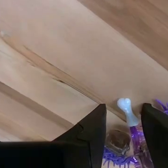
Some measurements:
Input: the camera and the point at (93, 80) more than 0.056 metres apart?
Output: Yep
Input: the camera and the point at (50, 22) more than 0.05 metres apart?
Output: Yep
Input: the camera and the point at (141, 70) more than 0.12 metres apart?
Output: Nope
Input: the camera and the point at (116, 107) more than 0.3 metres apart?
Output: Nope
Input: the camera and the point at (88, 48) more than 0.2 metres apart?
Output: Nope
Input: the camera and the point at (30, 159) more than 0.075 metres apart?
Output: Nope
